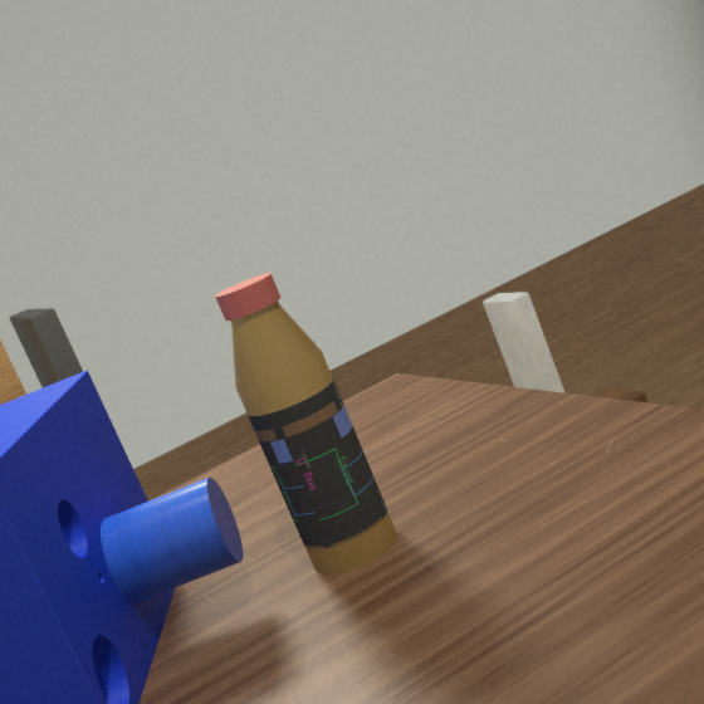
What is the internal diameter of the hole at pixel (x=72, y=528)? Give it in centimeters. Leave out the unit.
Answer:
3
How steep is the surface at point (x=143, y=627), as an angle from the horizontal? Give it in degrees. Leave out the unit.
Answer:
90
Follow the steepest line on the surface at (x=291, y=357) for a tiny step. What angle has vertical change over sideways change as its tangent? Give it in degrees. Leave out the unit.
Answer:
70
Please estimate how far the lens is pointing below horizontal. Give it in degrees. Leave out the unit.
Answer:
11
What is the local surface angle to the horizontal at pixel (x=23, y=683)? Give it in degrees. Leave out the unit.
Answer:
90
